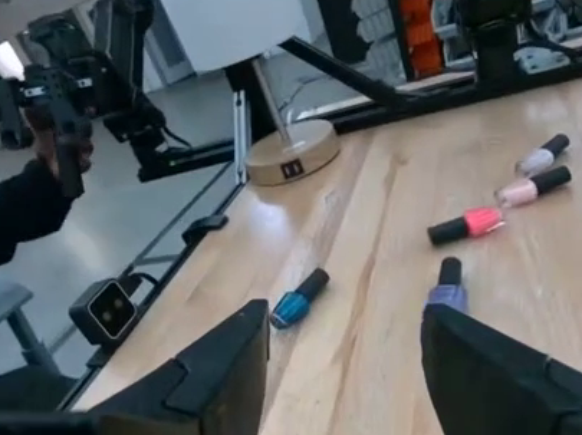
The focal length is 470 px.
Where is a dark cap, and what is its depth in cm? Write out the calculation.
Location: (555, 178)
Edge pixels: (536, 186), (569, 170)
Size in the image = √((569 − 536)² + (186 − 170)²) = 37 px
Real size ≈ 3.0 cm
Depth = focal length × real size ÷ size in the image = 470 × 3.0 ÷ 37 = 38.1 cm
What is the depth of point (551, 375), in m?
0.068
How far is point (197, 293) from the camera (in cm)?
46.5
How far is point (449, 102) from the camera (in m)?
0.654
